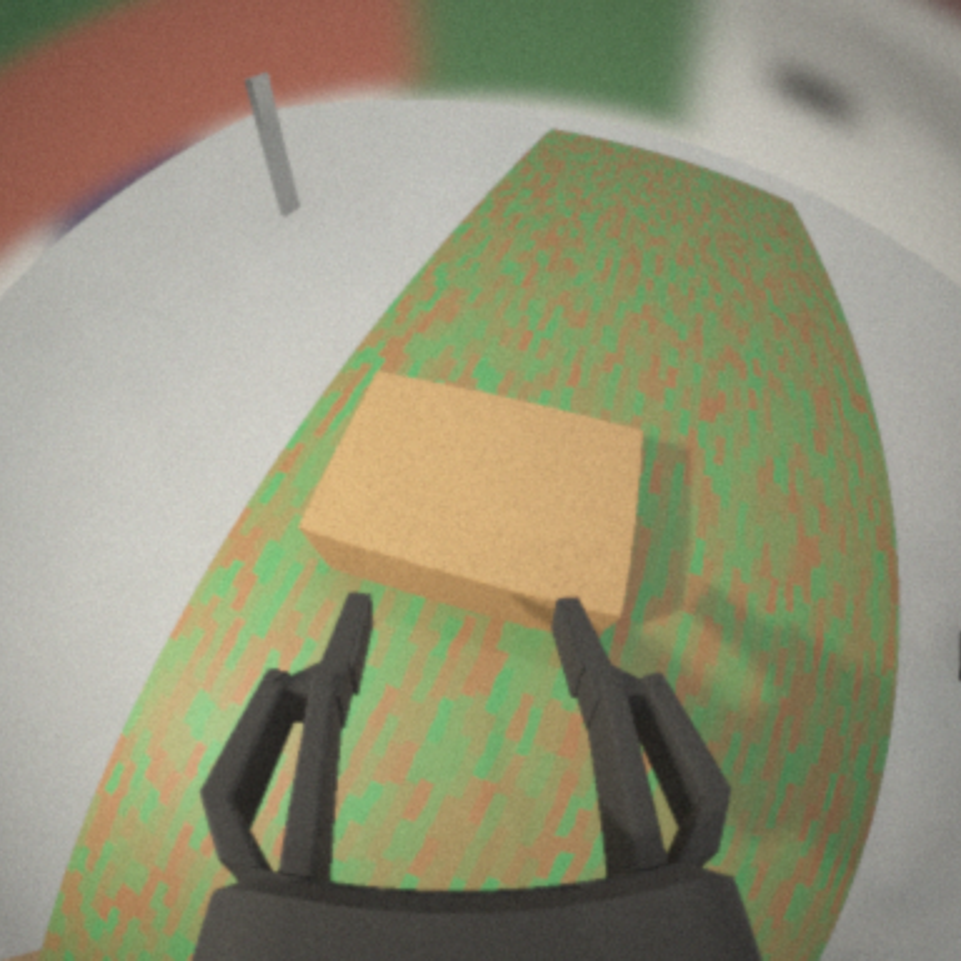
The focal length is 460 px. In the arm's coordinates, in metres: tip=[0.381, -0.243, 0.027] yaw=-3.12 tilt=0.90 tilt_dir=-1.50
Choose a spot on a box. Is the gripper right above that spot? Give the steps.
Box: pixel (481, 501)
Going straight down, the gripper lands at: (463, 657)
Error right in the image ~ 0.010 m
Error up in the image ~ 0.075 m
Image right, in the arm's axes = (cos(yaw), sin(yaw)) = (cos(-3.12), sin(-3.12)) = (-1.000, -0.022)
Image up, in the arm's axes = (-sin(yaw), cos(yaw)) = (0.022, -1.000)
Move = error right * image right + error up * image up = 0.010 * (-1.000, -0.022) + 0.075 * (0.022, -1.000) = (-0.008, -0.075) m
Target = tip + move = (0.381, -0.243) + (-0.008, -0.075) = (0.373, -0.318) m
Distance to move = sqrt((-0.008)**2 + (-0.075)**2) = 0.075 m
Lined up (within 0.02 m)? 0.075 >= 0.02, so no
